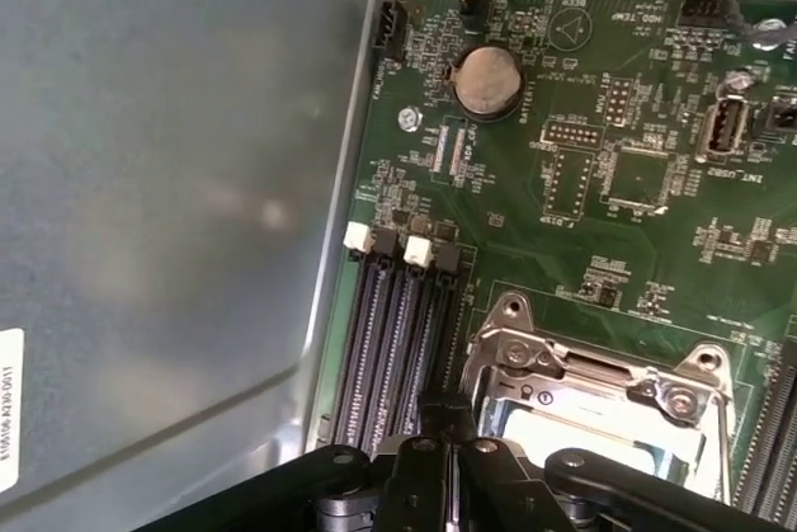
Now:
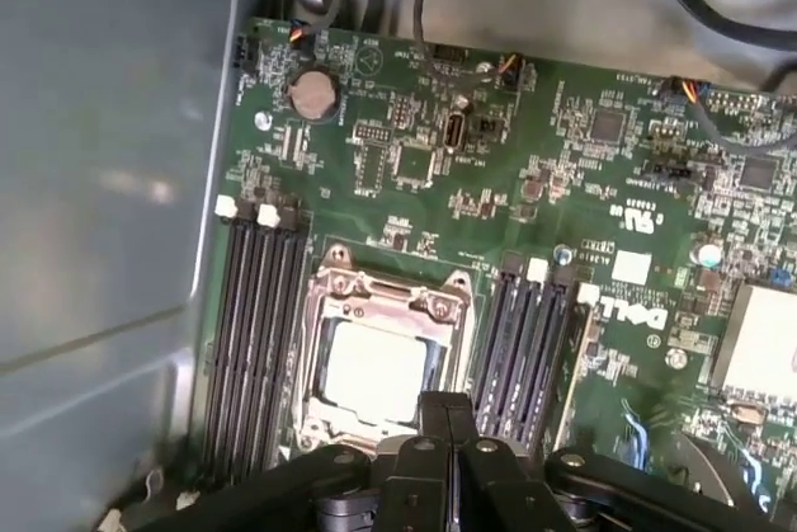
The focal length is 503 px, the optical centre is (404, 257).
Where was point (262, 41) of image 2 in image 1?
[411, 12]
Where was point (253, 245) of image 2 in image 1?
[389, 290]
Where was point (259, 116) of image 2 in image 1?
[405, 113]
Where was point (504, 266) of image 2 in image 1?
[790, 340]
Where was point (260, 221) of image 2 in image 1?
[407, 259]
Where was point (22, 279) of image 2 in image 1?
[71, 355]
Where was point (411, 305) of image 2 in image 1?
[630, 392]
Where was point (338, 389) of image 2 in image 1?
hidden
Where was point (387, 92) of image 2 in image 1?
[597, 73]
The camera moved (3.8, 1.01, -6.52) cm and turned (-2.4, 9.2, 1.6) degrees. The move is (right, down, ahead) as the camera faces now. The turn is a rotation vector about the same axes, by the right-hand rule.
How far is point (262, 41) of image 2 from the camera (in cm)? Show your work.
Same point in image 1: (411, 12)
Lens distortion: small
With the camera's turn undone = (411, 12) rotated by (2.4, -9.2, -1.6) degrees = (322, -17)
Shift in x = 322 − 262 = 60 px
Pixels from centre = 322 − 404 = -82 px
Depth = (focal length × move right − pixels from centre × move ahead) / shift = (503 × 3.8 − (-82) × (-6.52)) / 60 = (1911.4 − 534.64) / 60 = 1376.76 / 60 = 22.9 cm
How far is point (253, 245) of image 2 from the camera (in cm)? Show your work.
Same point in image 1: (389, 290)
Lens distortion: small
With the camera's turn undone = (389, 290) rotated by (2.4, -9.2, -1.6) degrees = (308, 271)
Shift in x = 308 − 253 = 55 px
Pixels from centre = 308 − 404 = -96 px
Depth = (focal length × move right − pixels from centre × move ahead) / shift = (503 × 3.8 − (-96) × (-6.52)) / 55 = (1911.4 − 625.92) / 55 = 1285.48 / 55 = 23.4 cm
